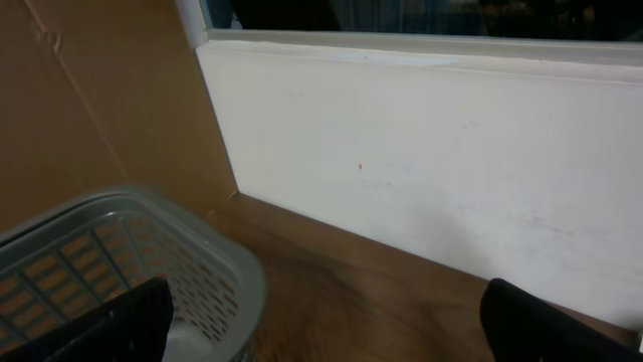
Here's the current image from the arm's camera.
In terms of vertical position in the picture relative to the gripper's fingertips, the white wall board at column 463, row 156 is further up.
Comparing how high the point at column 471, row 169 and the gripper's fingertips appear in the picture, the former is higher.
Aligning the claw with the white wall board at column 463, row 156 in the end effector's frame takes 19.9 cm right and 10.0 cm down.
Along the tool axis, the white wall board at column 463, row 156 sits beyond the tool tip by 36.3 cm.
